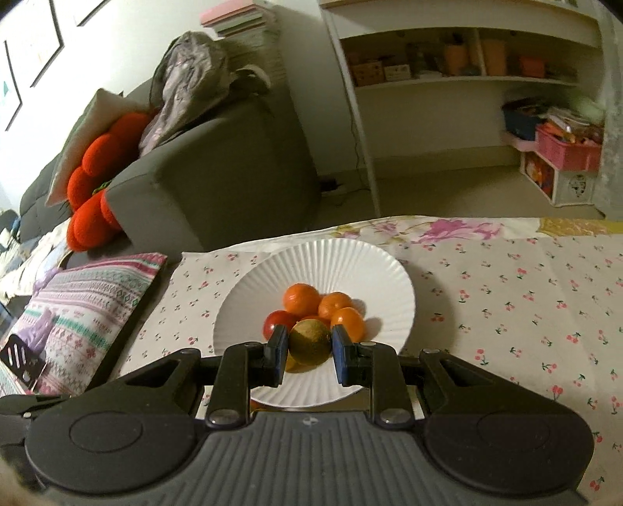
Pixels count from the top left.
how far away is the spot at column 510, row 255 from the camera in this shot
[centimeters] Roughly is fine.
31 cm
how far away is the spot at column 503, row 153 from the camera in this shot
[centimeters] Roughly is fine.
104 cm
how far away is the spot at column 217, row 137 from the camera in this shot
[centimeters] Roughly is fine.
53 cm
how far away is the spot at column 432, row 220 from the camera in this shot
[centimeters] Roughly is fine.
40 cm
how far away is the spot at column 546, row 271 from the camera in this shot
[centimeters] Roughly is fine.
27 cm
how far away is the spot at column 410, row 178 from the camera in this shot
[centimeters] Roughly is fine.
119 cm
